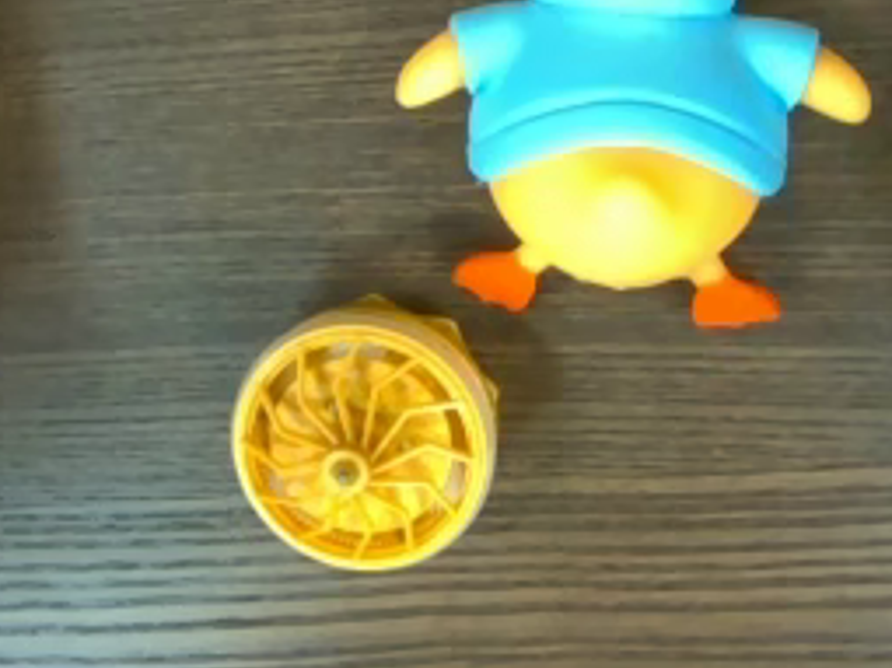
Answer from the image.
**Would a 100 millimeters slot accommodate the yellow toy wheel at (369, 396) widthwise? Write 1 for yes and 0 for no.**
1

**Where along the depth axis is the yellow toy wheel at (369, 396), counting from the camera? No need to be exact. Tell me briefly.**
It's 217 millimeters away.

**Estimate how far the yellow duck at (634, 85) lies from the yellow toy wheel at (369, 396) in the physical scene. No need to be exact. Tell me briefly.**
approx 80 millimeters

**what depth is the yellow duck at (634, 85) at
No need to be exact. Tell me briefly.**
Around 178 millimeters.

